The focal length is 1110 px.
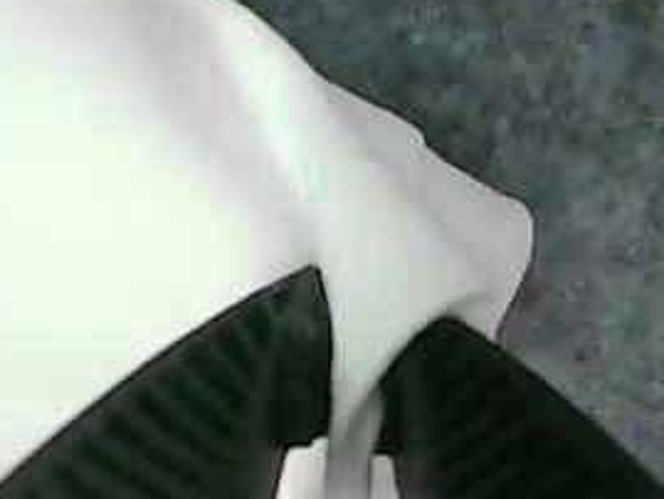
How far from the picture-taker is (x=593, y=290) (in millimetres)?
164

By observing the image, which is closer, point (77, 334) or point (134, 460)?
point (134, 460)

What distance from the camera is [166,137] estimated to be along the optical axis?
0.135m

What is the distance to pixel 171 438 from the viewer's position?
10.5cm

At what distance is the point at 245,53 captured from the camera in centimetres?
13.2

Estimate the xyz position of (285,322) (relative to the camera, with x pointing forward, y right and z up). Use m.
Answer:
(0.124, -0.005, -0.008)

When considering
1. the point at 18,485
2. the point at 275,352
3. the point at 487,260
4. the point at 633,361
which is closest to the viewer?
the point at 18,485

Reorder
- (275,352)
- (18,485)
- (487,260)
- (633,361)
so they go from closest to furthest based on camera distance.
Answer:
(18,485)
(275,352)
(487,260)
(633,361)

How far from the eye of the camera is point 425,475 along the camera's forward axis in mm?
102

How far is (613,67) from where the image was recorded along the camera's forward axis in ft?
0.499

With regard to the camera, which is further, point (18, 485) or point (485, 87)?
point (485, 87)

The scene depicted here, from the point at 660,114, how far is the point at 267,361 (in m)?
0.071

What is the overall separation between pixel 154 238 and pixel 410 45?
4.4cm

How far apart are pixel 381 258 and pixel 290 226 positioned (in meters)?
0.012

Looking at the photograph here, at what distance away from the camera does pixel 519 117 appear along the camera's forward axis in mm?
155

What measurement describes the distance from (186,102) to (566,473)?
63 mm

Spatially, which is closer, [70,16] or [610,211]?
[70,16]

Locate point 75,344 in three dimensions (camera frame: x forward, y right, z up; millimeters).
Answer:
(144, -32, -12)

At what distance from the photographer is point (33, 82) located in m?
0.134

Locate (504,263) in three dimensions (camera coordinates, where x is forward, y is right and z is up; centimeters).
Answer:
(14.7, 2.3, -0.2)

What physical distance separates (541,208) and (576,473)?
67 millimetres

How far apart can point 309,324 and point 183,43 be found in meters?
0.037

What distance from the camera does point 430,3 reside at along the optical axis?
15.0cm
